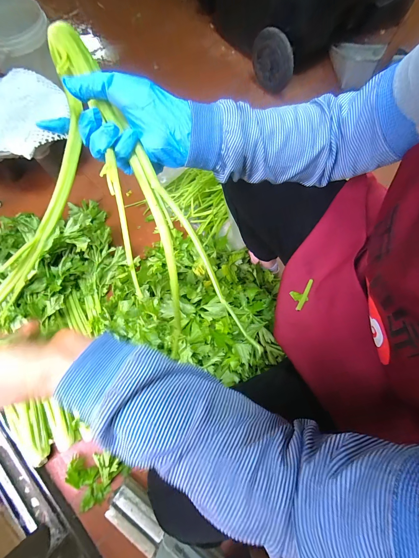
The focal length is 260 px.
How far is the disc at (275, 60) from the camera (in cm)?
90.2
